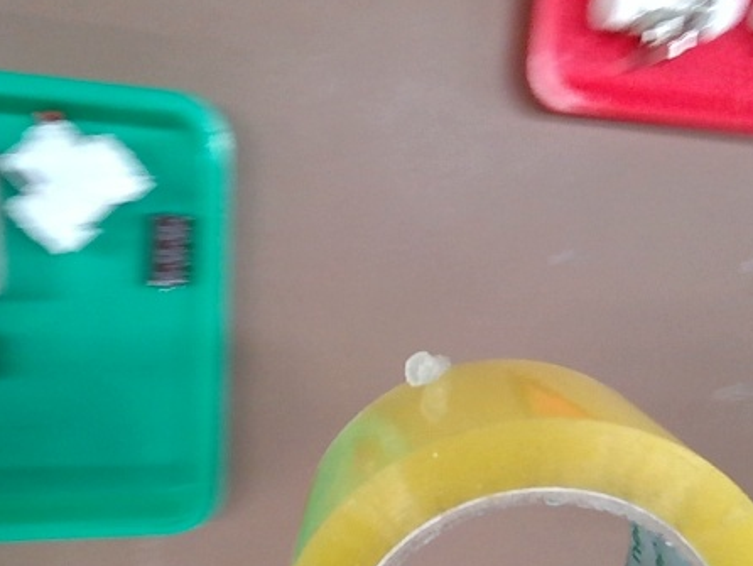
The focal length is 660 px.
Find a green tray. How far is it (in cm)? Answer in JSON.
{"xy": [90, 429], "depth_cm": 51.3}
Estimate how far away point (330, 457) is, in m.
0.167
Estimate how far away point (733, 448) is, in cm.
68.3
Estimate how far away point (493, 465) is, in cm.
12.7
